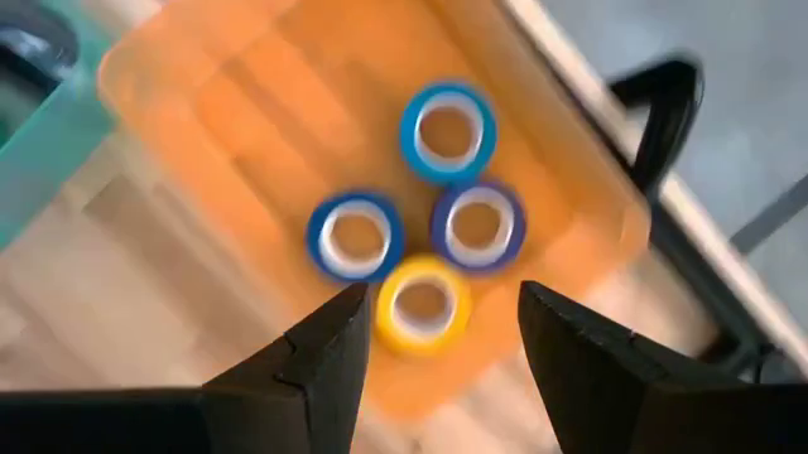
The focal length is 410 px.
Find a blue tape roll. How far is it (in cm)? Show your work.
Location: (442, 170)
Edges: (448, 82), (448, 182)
Span in the image = 182 - 82 = 100 px
Actual span ~ 6.1 cm
Depth = focal length * actual span / span in the image = 410 * 6.1 / 100 = 25.0 cm
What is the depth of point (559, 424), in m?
0.084
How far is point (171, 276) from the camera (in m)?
0.284
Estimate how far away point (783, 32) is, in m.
1.137
